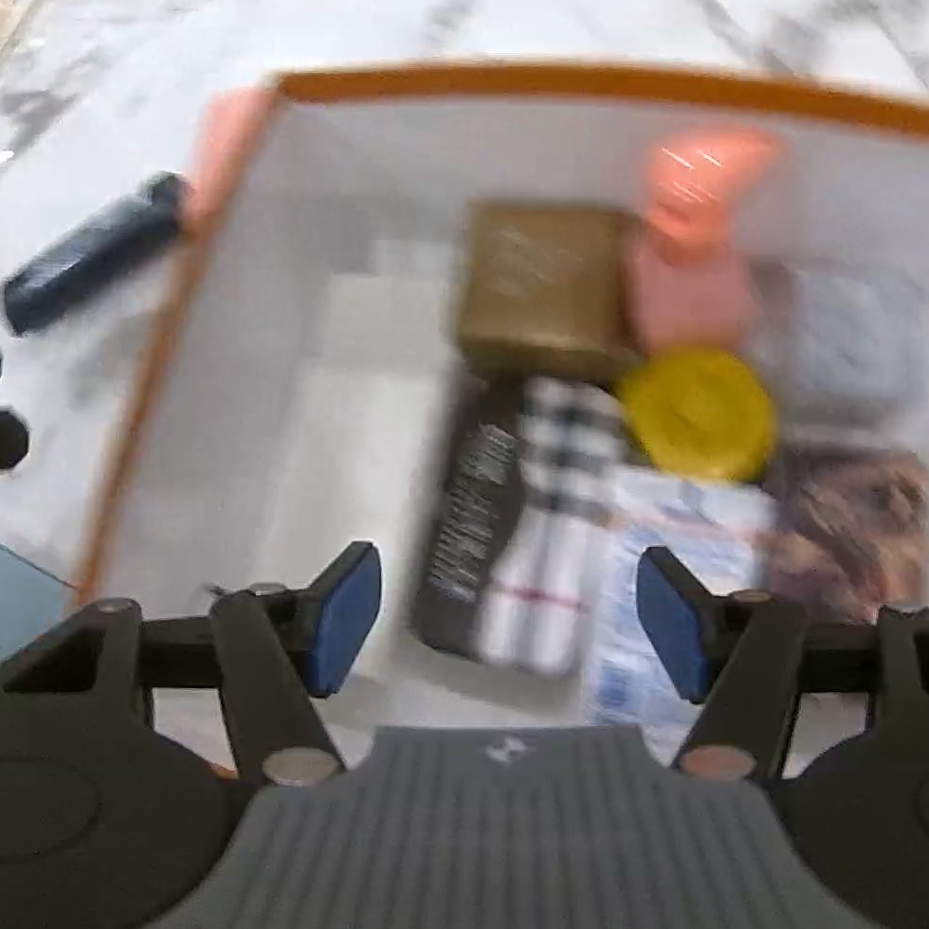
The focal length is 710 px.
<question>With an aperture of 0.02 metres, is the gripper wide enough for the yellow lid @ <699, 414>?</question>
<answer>no</answer>
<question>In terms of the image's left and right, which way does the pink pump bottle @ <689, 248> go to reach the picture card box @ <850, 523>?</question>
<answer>right</answer>
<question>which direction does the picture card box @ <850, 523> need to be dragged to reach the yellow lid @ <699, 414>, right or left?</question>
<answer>left</answer>
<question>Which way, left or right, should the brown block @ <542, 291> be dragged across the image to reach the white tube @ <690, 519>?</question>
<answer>right</answer>
